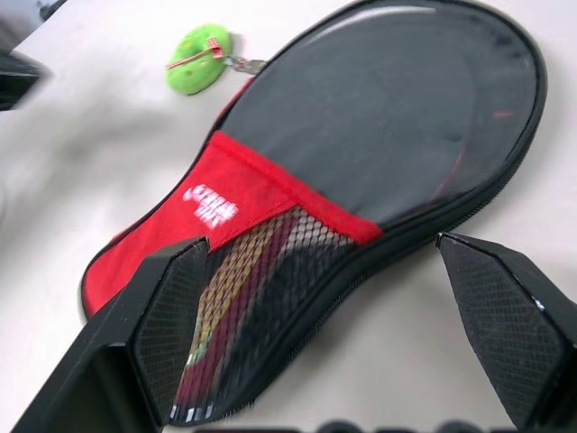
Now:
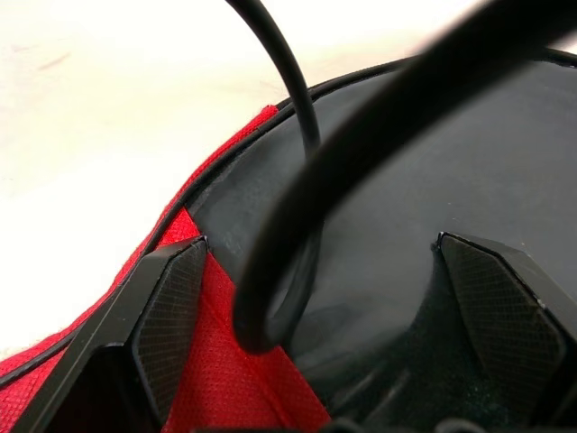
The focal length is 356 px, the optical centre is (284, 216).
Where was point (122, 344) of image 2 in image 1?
on the gripper
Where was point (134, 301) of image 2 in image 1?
on the gripper
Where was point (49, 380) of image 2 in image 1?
on the gripper
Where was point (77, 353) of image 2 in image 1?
on the gripper
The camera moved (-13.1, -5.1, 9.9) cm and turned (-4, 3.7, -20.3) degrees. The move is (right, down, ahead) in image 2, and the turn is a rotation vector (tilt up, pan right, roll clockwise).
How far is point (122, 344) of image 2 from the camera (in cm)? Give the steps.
Same point in image 1: it moves with the camera, so can't triangulate
Depth by eye ≈ 5.8 cm
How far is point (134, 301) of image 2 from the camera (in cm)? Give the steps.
Same point in image 1: it moves with the camera, so can't triangulate
Depth by eye ≈ 6.6 cm
